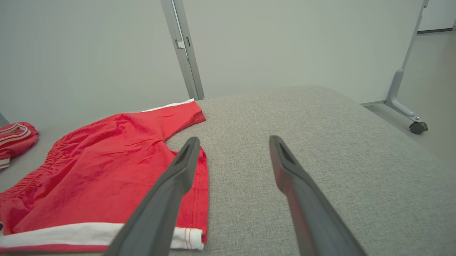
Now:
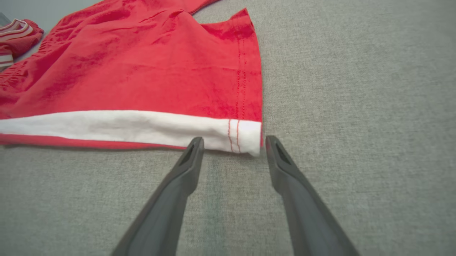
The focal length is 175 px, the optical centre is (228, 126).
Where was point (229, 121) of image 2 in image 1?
[185, 229]
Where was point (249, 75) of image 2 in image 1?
[201, 191]
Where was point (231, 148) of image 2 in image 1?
[186, 247]
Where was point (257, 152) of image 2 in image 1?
[201, 248]
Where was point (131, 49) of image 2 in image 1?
[122, 167]
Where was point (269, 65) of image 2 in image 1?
[213, 183]
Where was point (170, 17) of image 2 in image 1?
[152, 145]
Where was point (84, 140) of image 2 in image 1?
[83, 245]
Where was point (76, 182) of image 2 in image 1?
out of view
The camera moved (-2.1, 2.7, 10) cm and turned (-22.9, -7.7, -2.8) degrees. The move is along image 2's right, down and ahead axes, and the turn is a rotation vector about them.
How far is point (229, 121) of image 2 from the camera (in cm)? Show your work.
Same point in image 1: (185, 229)
Lens distortion: small
Corrected for the turn = (185, 229) rotated by (22.9, 7.7, 2.8) degrees = (211, 147)
Shift in y = 147 − 121 = 26 px
Pixels from centre = 147 − 126 = 21 px
Depth = (focal length × move down − pixels from centre × move ahead) ÷ shift = (175 × 2.7 − 21 × 10) ÷ 26 = (472.5 − 210) ÷ 26 = 262.5 ÷ 26 = 10.1 cm
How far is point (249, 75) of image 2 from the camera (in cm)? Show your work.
Same point in image 1: (201, 191)
Lens distortion: small
Corrected for the turn = (201, 191) rotated by (22.9, 7.7, 2.8) degrees = (225, 117)
Shift in y = 117 − 75 = 42 px
Pixels from centre = 117 − 126 = -9 px
Depth = (focal length × move down − pixels from centre × move ahead) ÷ shift = (175 × 2.7 − (-9) × 10) ÷ 42 = (472.5 − (-90)) ÷ 42 = 562.5 ÷ 42 = 13.4 cm
